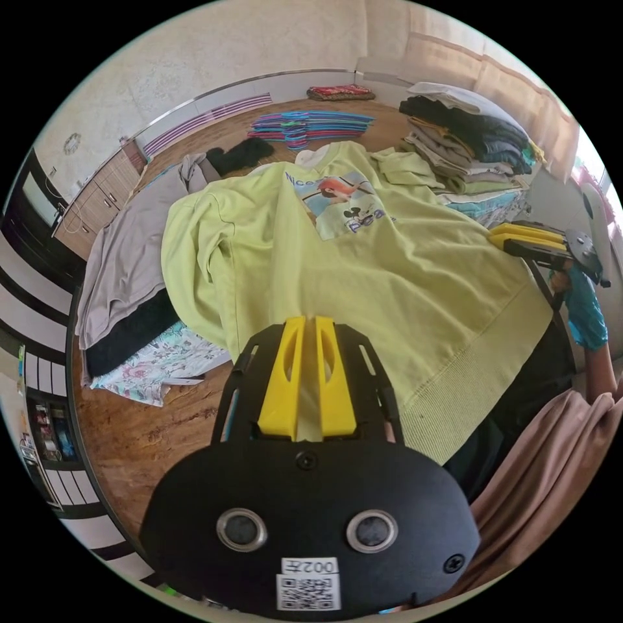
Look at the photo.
Q: please estimate depth for pixel [470, 292]
Use cm.
A: 16.7 centimeters
Q: Which is nearest the camera out of pixel [352, 257] and pixel [405, 289]?
A: pixel [405, 289]
Q: the depth at pixel [166, 359] in cm?
A: 34.6 centimeters
Q: Find the depth of pixel [245, 224]. Use cm.
A: 24.3 centimeters
